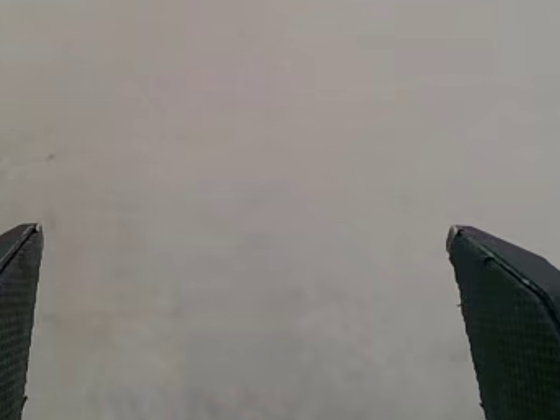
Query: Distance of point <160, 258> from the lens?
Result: 21.4 cm
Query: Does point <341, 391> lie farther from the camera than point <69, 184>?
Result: no
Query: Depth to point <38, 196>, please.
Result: 24.2 cm
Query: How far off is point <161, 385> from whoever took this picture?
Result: 18.4 cm
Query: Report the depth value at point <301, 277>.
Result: 20.0 cm
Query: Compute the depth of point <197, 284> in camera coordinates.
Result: 20.5 cm
